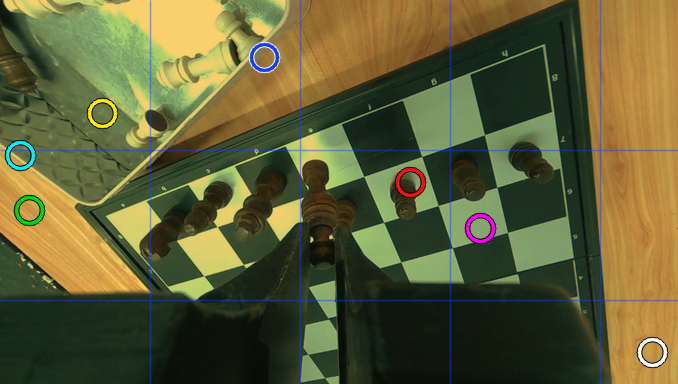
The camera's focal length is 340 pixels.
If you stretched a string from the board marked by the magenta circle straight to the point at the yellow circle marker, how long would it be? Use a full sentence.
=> The actual distance between the board marked by the magenta circle and the point at the yellow circle marker is close to 252 millimeters.
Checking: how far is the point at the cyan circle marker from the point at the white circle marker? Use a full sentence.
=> As the crow flies, the point at the cyan circle marker to the point at the white circle marker is 484 millimeters.
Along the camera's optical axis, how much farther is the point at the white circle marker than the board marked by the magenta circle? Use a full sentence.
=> The difference in camera distance, the point at the white circle marker minus the board marked by the magenta circle, is 75 millimeters.
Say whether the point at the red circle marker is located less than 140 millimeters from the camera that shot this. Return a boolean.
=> False
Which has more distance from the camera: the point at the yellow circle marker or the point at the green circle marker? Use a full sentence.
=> Of the point at the green circle marker and the point at the yellow circle marker, the more distant from the viewpoint is the point at the green circle marker.
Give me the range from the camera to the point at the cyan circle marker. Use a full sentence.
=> The point at the cyan circle marker sits 187 millimeters from the camera.
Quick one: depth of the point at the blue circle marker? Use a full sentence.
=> The distance between the lens and the point at the blue circle marker is 197 millimeters.
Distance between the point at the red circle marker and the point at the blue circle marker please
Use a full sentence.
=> The point at the red circle marker and the point at the blue circle marker sit about 112 millimeters from each other.
